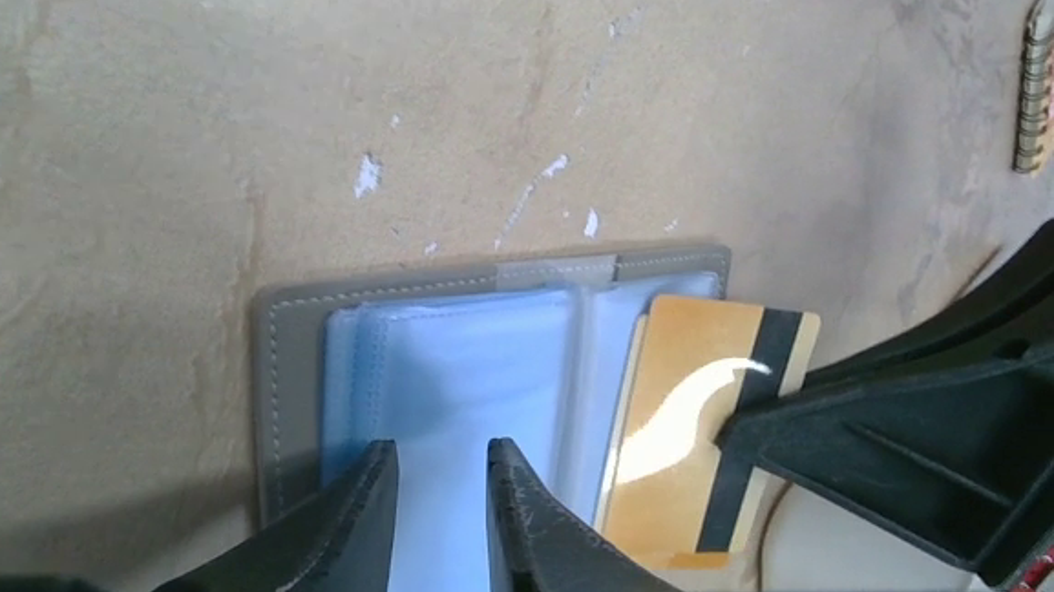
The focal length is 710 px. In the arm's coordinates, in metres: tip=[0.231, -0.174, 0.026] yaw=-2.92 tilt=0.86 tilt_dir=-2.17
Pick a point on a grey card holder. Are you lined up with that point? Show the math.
Grey card holder: at (293, 315)
Going straight down, the gripper lands at: (411, 438)
Gap right in the image ~ -0.023 m
Gap up in the image ~ 0.030 m
Image right, in the arm's axes = (cos(yaw), sin(yaw)) = (cos(-2.92), sin(-2.92)) = (-0.976, -0.220)
Image up, in the arm's axes = (-sin(yaw), cos(yaw)) = (0.220, -0.976)
Move = gap right * image right + gap up * image up = -0.023 * (-0.976, -0.220) + 0.030 * (0.220, -0.976) = (0.029, -0.024) m
New position = tip + move = (0.231, -0.174) + (0.029, -0.024) = (0.260, -0.198) m
Distance to move = sqrt(0.029**2 + (-0.024)**2) = 0.038 m
Lined up (within 0.02 m)? 0.038 >= 0.02, so no
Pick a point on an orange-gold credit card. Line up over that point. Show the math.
Orange-gold credit card: at (678, 507)
Going straight down, the gripper lands at: (411, 438)
Gap right in the image ~ 0.101 m
Gap up in the image ~ -0.052 m
Image right, in the arm's axes = (cos(yaw), sin(yaw)) = (cos(-2.92), sin(-2.92)) = (-0.976, -0.220)
Image up, in the arm's axes = (-sin(yaw), cos(yaw)) = (0.220, -0.976)
Move = gap right * image right + gap up * image up = 0.101 * (-0.976, -0.220) + (-0.052) * (0.220, -0.976) = (-0.110, 0.029) m
New position = tip + move = (0.231, -0.174) + (-0.110, 0.029) = (0.121, -0.145) m
Distance to move = sqrt((-0.110)**2 + 0.029**2) = 0.114 m
Lined up already (within 0.02 m)? 0.114 >= 0.02, so no
